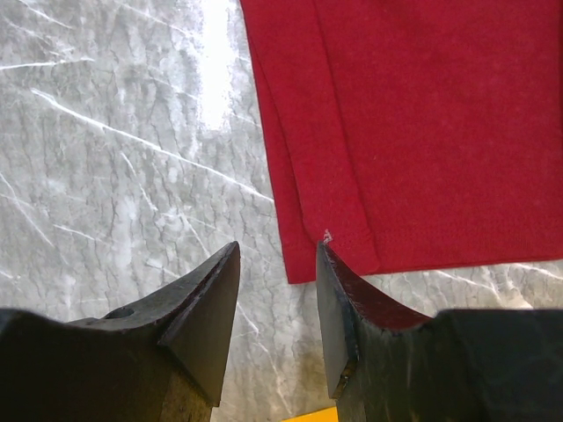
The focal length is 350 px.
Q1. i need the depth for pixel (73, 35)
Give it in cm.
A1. Estimated at 23.0 cm.

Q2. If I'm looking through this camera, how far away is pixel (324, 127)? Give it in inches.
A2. Approximately 8.1 in.

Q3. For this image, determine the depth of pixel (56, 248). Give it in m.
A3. 0.241 m.

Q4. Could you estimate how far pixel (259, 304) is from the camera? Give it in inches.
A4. Approximately 9.1 in.

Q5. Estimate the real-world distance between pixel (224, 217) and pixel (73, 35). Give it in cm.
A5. I'd say 16.0 cm.

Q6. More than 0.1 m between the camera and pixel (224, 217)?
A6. yes

